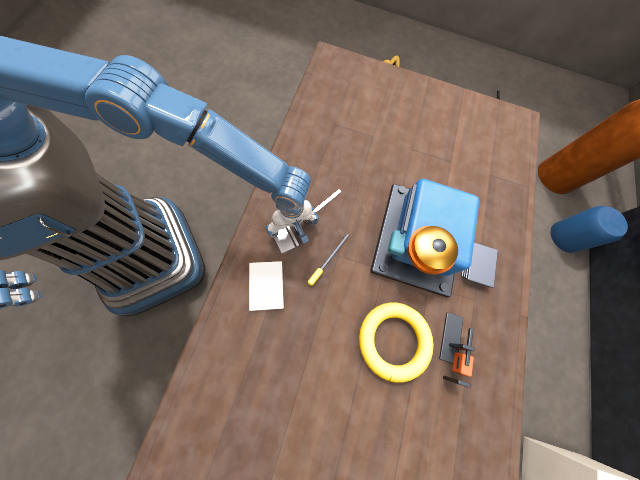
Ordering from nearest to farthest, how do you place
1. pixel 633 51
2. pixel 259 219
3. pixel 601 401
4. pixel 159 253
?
pixel 259 219
pixel 159 253
pixel 601 401
pixel 633 51

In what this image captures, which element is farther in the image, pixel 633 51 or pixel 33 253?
pixel 633 51

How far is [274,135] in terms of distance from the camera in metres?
1.866

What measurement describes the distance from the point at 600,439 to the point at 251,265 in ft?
6.540

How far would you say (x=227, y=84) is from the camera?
76.96 inches

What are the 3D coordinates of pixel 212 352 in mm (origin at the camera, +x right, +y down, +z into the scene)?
(-272, 285, 711)

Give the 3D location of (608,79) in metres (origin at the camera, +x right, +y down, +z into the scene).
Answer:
(2.383, -1.326, 2.321)

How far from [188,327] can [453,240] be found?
1.348 meters

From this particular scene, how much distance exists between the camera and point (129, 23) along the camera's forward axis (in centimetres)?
203.4

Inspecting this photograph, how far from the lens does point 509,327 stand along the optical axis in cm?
80.6

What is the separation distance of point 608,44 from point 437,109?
7.469ft

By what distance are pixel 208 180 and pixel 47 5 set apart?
6.063 ft

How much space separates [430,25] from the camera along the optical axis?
7.693ft

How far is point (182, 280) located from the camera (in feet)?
4.481

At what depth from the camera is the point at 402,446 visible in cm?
68.9

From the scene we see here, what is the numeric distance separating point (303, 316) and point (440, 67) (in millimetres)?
2350

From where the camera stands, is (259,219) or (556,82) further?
(556,82)

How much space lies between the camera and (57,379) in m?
1.333

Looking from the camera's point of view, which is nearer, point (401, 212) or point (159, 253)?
point (401, 212)

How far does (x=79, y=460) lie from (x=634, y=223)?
121.38 inches

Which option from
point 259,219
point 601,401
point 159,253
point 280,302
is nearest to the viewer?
point 280,302

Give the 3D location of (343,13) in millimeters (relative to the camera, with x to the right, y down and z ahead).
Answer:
(191, -1843, 2286)

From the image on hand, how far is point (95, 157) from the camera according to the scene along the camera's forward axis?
169.3 centimetres
